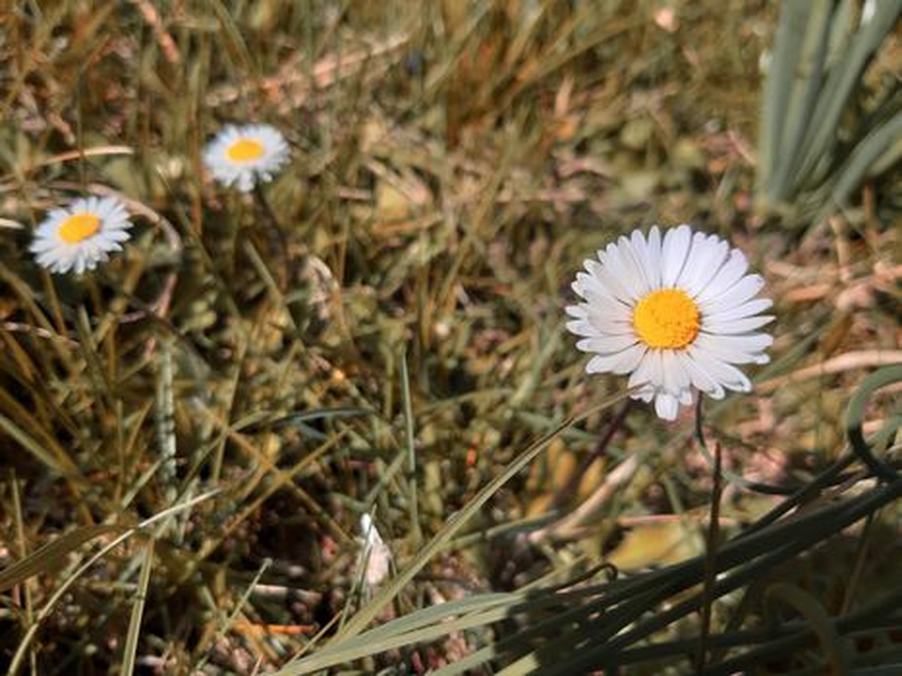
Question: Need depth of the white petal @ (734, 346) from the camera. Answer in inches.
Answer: 5.8 inches

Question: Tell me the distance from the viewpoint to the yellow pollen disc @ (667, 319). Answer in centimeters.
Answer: 15.3 centimeters

